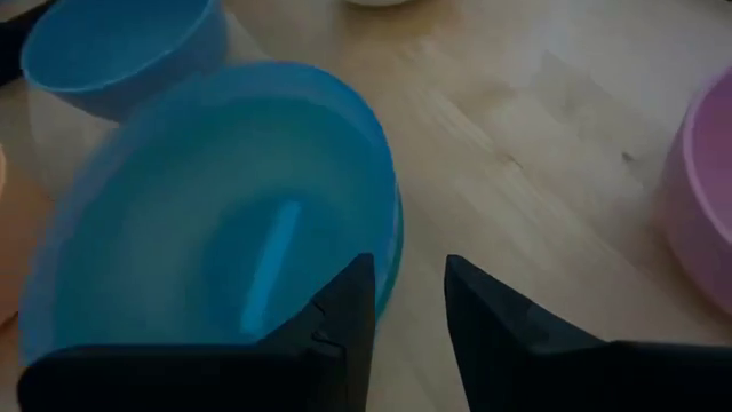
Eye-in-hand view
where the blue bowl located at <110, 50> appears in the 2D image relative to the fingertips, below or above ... above
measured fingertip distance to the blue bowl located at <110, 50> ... 34.8 centimeters
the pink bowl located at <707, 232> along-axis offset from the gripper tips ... 3.5 centimeters
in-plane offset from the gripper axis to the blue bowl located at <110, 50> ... 23.5 centimeters to the left, 7.1 centimeters up
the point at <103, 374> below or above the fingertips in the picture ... below
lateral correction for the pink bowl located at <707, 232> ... 12.1 centimeters to the right
